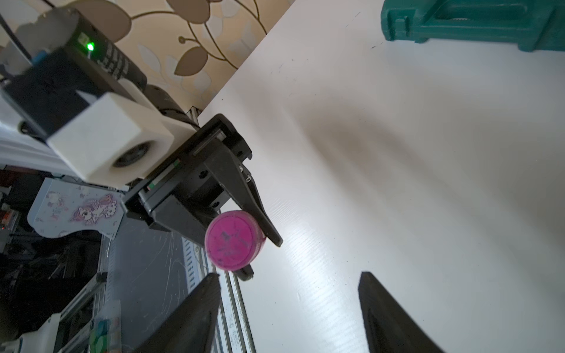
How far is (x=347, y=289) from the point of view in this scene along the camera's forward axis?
256 mm

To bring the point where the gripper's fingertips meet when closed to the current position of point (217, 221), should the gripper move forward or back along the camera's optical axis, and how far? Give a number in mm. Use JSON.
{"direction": "forward", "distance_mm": 46}

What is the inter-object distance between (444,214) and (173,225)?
0.28 meters

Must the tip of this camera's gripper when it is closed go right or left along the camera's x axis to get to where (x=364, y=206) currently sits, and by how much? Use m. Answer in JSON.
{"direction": "right", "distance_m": 0.109}

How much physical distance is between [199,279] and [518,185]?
0.49 meters

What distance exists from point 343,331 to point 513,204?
0.22 metres

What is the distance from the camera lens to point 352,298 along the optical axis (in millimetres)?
250

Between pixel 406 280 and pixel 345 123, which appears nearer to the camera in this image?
pixel 406 280

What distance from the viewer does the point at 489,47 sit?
24.5 centimetres

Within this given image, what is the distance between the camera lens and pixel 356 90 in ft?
1.08

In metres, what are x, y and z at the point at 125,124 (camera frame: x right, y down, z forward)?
(-0.068, -0.020, 0.084)

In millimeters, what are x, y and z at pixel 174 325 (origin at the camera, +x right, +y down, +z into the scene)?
(-37, 47, 66)

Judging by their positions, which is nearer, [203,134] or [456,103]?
[203,134]

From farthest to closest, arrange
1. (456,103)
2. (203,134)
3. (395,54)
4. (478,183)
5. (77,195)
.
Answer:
(77,195)
(395,54)
(456,103)
(478,183)
(203,134)

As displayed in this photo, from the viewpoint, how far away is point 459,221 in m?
0.21

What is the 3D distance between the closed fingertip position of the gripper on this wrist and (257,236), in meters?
0.05

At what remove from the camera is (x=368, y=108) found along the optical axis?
0.31m

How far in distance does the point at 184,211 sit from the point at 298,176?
0.22 metres

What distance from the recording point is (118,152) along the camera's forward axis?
85 millimetres

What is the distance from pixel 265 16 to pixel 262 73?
0.20m

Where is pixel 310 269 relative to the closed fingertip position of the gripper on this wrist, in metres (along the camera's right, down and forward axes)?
(0.036, 0.079, 0.193)

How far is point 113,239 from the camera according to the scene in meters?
0.67

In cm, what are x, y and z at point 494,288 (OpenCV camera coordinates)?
(20.0, 10.3, 18.9)

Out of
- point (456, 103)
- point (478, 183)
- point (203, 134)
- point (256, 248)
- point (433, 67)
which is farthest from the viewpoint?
point (433, 67)

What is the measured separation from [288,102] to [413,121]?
22.8 centimetres

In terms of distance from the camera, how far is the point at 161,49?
1.716 feet
